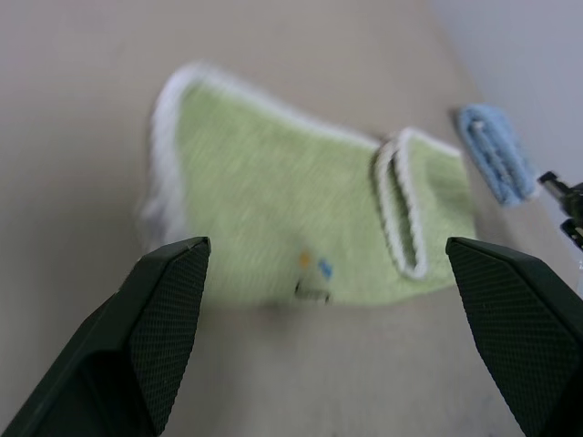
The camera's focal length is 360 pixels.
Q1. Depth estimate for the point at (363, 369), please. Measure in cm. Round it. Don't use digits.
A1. Twenty centimetres

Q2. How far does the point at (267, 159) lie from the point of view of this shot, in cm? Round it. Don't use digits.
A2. Twenty centimetres

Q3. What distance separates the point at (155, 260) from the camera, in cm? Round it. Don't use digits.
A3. Eight centimetres

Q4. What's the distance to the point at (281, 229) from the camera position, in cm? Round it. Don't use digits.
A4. Nineteen centimetres

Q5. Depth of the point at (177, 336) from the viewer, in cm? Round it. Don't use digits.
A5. Eight centimetres

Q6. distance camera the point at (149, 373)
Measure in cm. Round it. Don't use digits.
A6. Six centimetres

